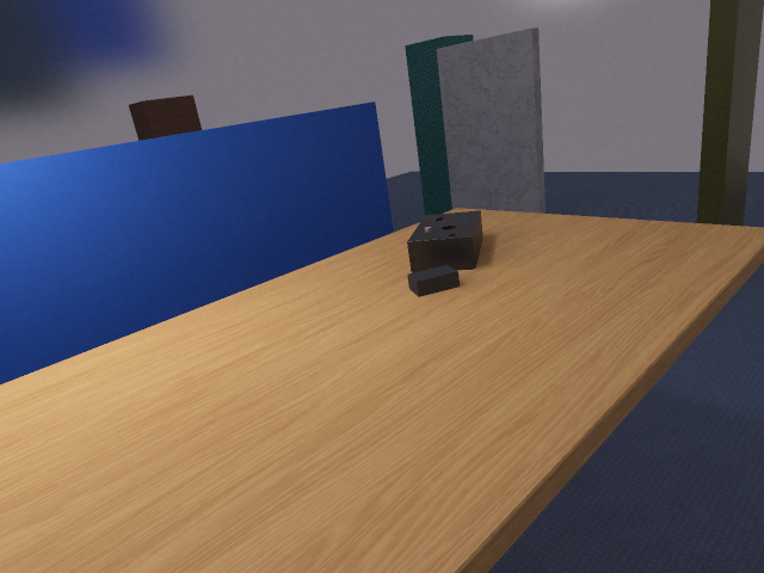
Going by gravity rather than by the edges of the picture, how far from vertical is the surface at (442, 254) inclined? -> 0 degrees.
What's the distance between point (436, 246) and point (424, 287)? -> 4.6 inches.
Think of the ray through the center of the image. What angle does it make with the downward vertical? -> 70 degrees.
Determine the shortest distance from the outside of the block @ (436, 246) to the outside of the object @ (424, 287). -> 1.8 inches.
